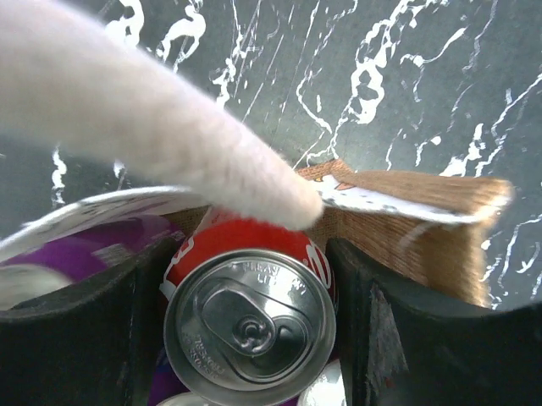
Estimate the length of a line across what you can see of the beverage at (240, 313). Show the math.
Physical size ≈ 5.9 cm
Edges: (161, 291), (334, 339)
Size in the image = sqrt((334 - 161)^2 + (339 - 291)^2) = 180 px
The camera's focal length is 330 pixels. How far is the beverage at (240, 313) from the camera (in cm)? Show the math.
Distance = focal length * physical size / size in the image = 330 * 5.9 / 180 = 10.8 cm
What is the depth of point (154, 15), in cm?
21.6
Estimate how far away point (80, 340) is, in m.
0.066
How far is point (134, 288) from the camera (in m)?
0.094
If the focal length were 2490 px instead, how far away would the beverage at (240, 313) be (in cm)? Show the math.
Distance = focal length * physical size / size in the image = 2490 * 5.9 / 180 = 81.6 cm
